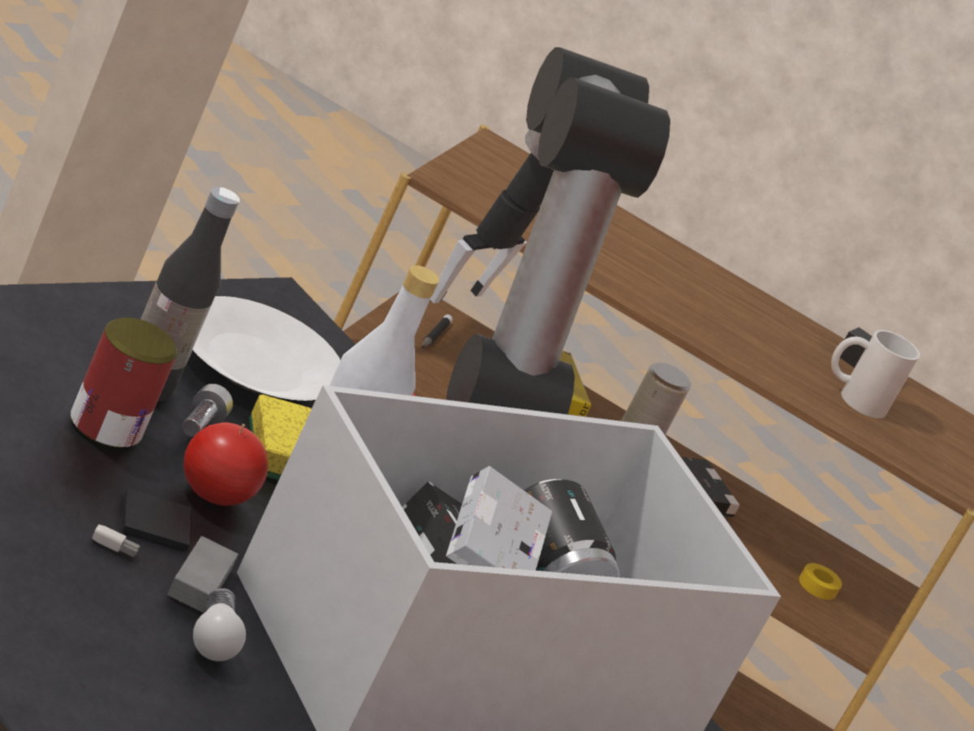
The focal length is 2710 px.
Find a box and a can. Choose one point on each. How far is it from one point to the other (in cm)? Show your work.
Box: pixel (498, 525), depth ≈ 242.0 cm
Can: pixel (123, 382), depth ≈ 260.4 cm
Gap in the image plane ≈ 38.1 cm
Depth gap = 260.4 - 242.0 = 18.4 cm
Total distance = √(gap in the image plane² + depth gap²) = √(38.1² + 18.4²) = 42.3 cm
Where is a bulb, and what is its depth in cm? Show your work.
Position in the image: (219, 628)
Edge pixels: (201, 616), (245, 636)
Size in pixels = √((245 - 201)² + (636 - 616)²) = 48 px
True size ≈ 4.2 cm
Depth = focal length × true size / size in pixels = 2710 × 4.2 / 48 = 237.1 cm
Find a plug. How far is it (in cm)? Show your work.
Position in the image: (114, 540)
Edge pixels: (95, 531), (136, 551)
Size in pixels = √((136 - 95)² + (551 - 531)²) = 46 px
True size ≈ 4.2 cm
Depth = focal length × true size / size in pixels = 2710 × 4.2 / 46 = 247.4 cm
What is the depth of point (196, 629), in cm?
240.6
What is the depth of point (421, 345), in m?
3.910
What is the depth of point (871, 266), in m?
5.608
